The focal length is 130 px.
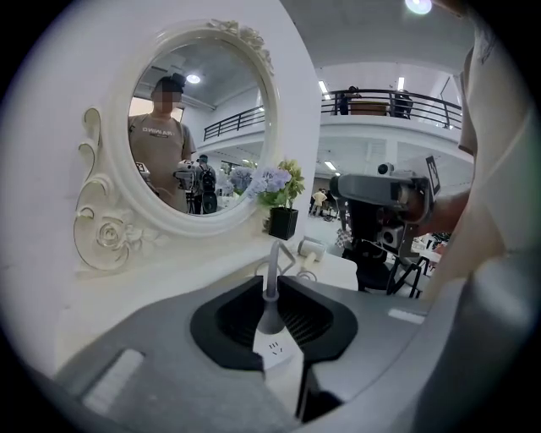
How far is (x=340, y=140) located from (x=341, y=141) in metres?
0.061

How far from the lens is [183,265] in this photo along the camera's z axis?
27.3 centimetres

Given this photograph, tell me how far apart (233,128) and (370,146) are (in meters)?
4.060

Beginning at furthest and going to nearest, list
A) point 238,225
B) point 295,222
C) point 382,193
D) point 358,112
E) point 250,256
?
point 358,112 → point 295,222 → point 238,225 → point 250,256 → point 382,193

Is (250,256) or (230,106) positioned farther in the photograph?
(230,106)

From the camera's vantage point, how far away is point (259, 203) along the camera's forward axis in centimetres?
47.0

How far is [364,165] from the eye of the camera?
379.5 centimetres

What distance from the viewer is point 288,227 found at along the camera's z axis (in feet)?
1.689

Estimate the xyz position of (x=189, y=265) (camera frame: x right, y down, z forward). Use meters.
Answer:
(-0.203, 0.130, 0.275)

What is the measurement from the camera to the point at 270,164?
1.576 feet

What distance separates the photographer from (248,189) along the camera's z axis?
388mm

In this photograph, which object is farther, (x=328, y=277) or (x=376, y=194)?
(x=328, y=277)

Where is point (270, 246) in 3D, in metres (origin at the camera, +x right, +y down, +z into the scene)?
(-0.003, 0.117, 0.450)

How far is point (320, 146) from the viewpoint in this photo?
3.761m

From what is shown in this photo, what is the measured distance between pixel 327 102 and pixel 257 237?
4060 millimetres

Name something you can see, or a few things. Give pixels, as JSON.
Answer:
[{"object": "cord", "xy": [271, 264]}, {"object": "white power strip", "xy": [276, 354]}]

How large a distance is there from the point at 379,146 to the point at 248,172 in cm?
369.6

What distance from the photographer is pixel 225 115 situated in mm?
3698
